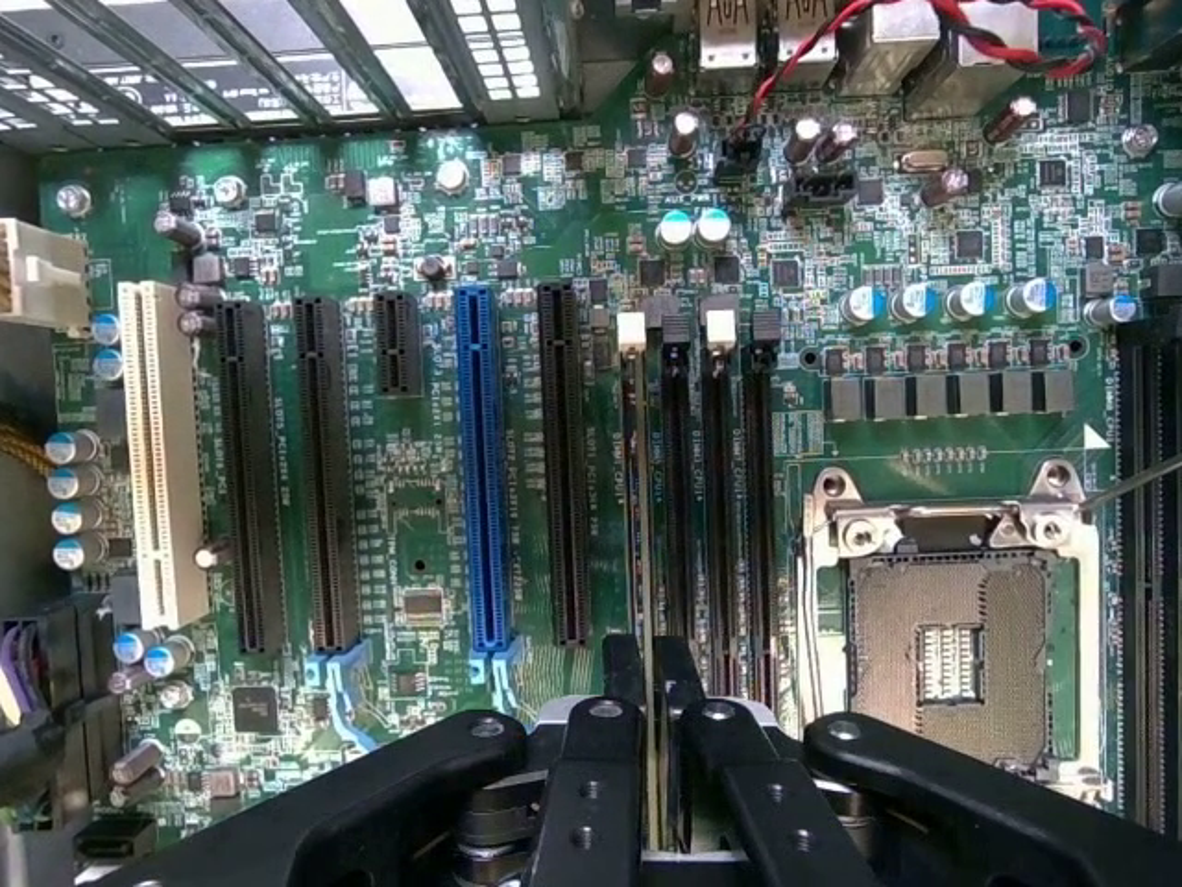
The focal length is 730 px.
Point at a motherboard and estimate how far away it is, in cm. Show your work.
Location: (457, 407)
Edge pixels: (97, 451), (1118, 417)
Size in the image = sqrt((1118 - 97)^2 + (451 - 417)^2) = 1022 px
Actual size ≈ 26.4 cm
Distance from the camera = focal length * actual size / size in the image = 730 * 26.4 / 1022 = 18.9 cm
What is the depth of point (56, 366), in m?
0.19
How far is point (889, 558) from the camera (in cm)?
18.3
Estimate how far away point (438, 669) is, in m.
0.19
